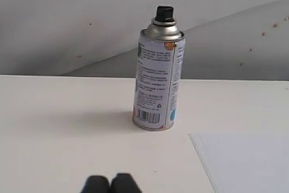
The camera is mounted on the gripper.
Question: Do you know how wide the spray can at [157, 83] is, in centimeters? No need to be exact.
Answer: Approx. 6 centimeters.

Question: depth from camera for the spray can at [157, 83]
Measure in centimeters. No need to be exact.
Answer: Approx. 51 centimeters.

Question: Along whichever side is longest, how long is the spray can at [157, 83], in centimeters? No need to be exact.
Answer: Approx. 17 centimeters.

